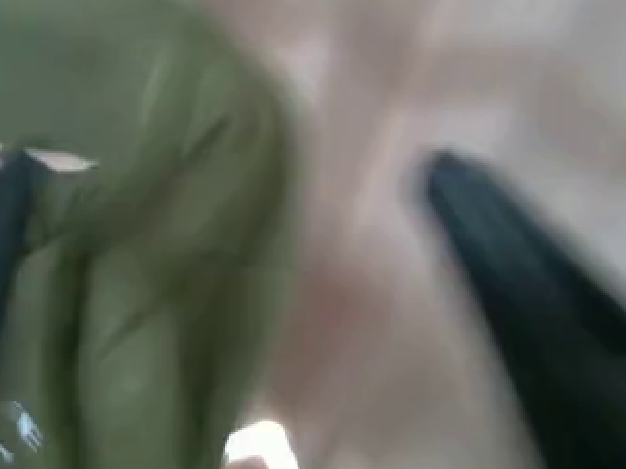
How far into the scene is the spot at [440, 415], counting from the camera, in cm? About 92.9 centimeters
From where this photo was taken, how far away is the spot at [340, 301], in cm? About 85.3 centimeters
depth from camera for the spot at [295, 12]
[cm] About 62.2 centimeters
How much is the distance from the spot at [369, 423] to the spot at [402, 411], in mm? About 67 millimeters
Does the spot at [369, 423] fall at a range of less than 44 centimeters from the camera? No
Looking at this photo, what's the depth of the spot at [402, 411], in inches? About 37.6 inches
